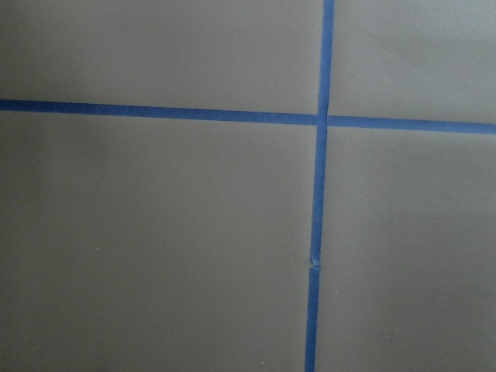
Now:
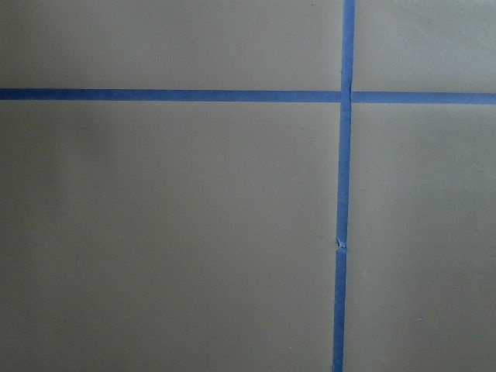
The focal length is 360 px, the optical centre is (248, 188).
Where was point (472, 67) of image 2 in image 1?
[443, 96]
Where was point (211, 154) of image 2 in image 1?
[190, 171]
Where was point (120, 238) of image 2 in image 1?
[97, 250]
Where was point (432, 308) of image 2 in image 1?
[400, 327]
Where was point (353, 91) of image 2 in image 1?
[329, 115]
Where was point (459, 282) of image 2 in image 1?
[427, 302]
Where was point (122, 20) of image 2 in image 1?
[108, 38]
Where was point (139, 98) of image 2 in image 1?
[121, 114]
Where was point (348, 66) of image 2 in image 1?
[325, 91]
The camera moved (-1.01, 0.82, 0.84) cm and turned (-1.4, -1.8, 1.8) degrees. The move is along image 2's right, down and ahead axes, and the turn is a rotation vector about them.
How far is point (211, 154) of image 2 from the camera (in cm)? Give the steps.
In image 1: (190, 171)
Lens distortion: small
With the camera's turn undone = (190, 171) rotated by (1.4, 1.8, -1.8) degrees = (201, 164)
Shift in x = 201 − 211 = -10 px
Pixels from centre = 201 − 248 = -47 px
Depth = (focal length × move right − pixels from centre × move ahead) ÷ shift = (360 × (-1.01) − (-47) × 0.84) ÷ (-10) = (-363.6 − (-39.48)) ÷ (-10) = -324.12 ÷ (-10) = 32.4 cm
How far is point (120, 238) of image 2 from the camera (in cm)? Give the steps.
In image 1: (97, 250)
Lens distortion: small
With the camera's turn undone = (97, 250) rotated by (1.4, 1.8, -1.8) degrees = (113, 245)
Shift in x = 113 − 120 = -7 px, too small to triangulate
Estimated depth ≈ 33.2 cm
